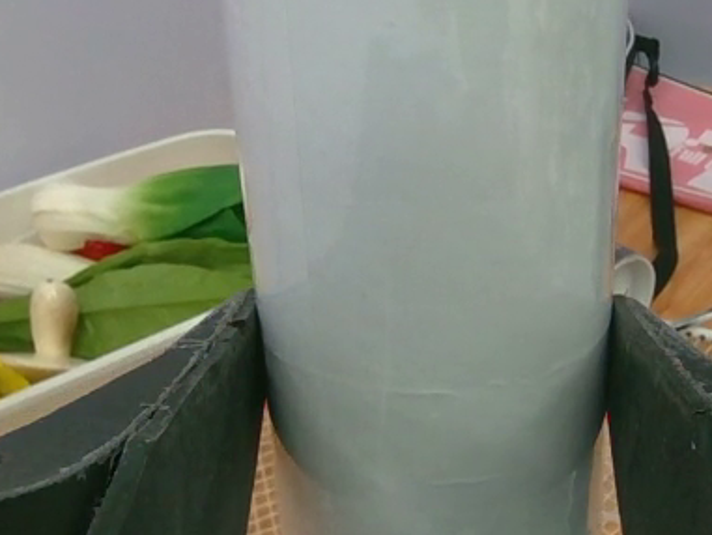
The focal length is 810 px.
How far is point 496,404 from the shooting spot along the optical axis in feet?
0.383

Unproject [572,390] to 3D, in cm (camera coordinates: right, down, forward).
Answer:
(3.3, 1.9, 12.2)

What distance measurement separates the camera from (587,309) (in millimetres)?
120

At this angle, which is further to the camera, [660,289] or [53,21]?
[53,21]

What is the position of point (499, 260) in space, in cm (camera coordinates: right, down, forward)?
(2.0, -0.1, 10.9)

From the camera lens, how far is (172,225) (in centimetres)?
61.1

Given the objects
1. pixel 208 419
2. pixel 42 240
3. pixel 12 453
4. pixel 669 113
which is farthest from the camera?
pixel 669 113

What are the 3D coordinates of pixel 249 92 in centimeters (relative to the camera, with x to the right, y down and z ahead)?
(-1.4, -2.4, 11.3)

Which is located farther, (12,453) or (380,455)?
(380,455)

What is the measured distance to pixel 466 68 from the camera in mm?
98

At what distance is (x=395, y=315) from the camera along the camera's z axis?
0.112 metres

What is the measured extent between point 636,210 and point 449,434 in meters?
0.600

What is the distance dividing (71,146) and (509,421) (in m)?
0.703

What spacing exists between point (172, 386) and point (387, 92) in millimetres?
45

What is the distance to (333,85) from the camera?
10.2cm

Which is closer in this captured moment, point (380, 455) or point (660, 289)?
point (380, 455)

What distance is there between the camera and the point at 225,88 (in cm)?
83.2

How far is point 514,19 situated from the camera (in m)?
0.097

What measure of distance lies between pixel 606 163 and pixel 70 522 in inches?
3.22

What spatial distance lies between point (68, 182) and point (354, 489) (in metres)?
0.640

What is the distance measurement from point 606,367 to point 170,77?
0.724 m

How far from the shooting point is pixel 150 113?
0.791 m

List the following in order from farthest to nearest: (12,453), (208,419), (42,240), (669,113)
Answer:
(669,113) > (42,240) > (208,419) > (12,453)
